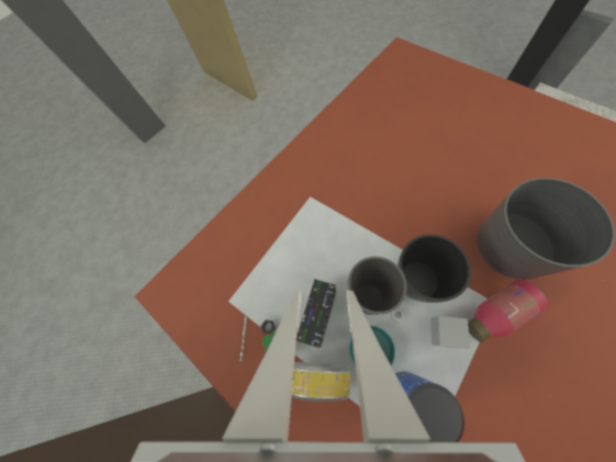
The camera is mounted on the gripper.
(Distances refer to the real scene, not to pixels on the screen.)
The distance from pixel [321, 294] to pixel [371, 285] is 4 inches.
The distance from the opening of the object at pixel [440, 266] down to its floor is 3 inches.
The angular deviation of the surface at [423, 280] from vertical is 90 degrees.
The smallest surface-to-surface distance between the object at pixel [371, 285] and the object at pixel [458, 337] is 3 inches.
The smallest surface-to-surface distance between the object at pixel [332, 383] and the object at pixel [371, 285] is 3 inches.
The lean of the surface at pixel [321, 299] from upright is 90 degrees.
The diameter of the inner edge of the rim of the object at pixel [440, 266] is 3 inches.
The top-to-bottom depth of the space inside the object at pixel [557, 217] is 4 inches.
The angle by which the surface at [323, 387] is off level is 15 degrees.
